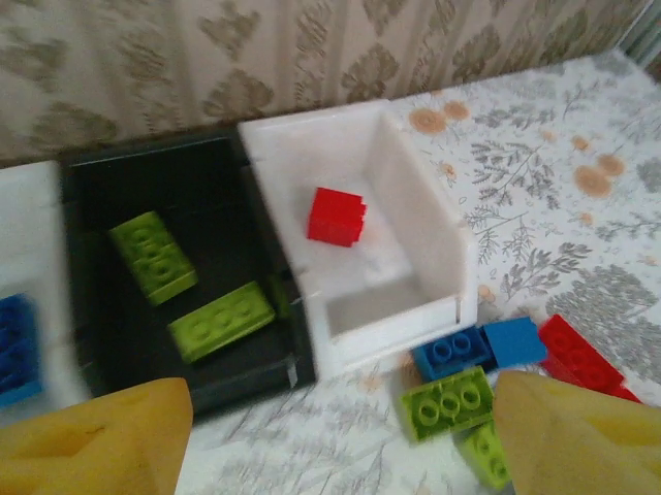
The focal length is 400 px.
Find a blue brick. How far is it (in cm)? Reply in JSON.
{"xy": [17, 345], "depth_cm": 24.7}
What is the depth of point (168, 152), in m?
0.27
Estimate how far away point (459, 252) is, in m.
0.27
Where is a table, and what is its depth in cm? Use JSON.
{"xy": [538, 206], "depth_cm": 38.9}
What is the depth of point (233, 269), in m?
0.31
